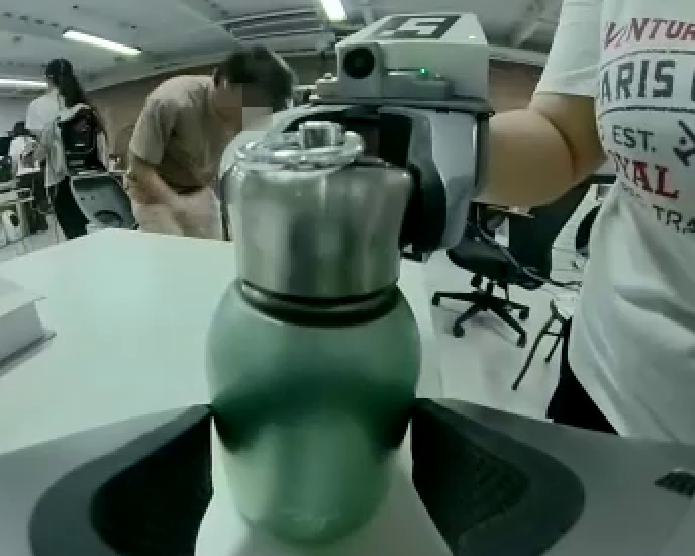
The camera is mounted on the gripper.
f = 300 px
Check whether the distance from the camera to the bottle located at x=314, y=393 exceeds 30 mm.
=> yes
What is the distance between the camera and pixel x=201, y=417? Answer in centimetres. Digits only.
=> 7.5
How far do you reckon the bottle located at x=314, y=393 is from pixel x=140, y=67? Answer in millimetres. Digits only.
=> 6037
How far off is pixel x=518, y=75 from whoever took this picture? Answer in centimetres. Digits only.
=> 360.6
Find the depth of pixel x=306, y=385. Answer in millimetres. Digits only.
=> 72
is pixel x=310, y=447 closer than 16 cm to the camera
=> yes
